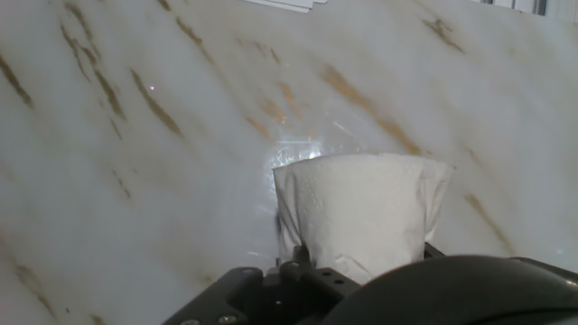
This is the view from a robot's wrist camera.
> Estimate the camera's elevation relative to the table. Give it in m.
0.318 m.
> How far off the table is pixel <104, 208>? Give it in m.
0.000 m.
